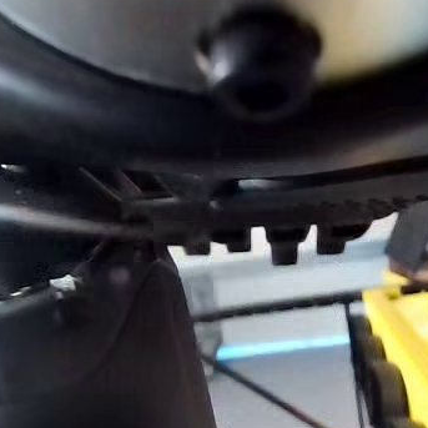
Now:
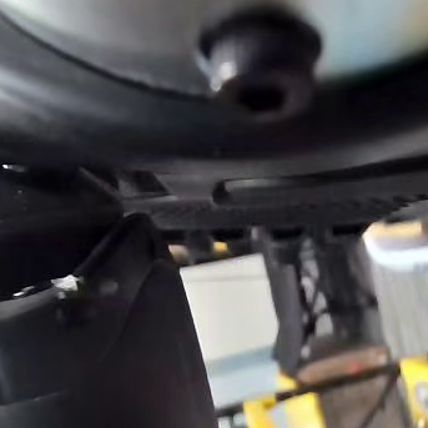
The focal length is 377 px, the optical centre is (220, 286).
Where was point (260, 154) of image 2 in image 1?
on the gripper
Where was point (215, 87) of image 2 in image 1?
moved
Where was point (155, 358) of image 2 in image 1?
on the gripper
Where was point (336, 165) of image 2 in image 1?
on the gripper
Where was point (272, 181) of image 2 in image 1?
on the gripper
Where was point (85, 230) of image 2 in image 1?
moved
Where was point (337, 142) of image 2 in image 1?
on the gripper
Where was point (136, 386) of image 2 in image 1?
on the gripper
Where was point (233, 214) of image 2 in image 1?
on the gripper
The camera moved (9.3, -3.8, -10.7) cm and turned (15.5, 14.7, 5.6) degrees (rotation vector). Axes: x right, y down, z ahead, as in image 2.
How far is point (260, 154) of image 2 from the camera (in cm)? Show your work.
In image 1: it moves with the camera, so can't triangulate
Estimated depth ≈ 6.0 cm
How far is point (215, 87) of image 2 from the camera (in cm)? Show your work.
In image 1: it moved, so can't triangulate
Estimated depth ≈ 5.0 cm
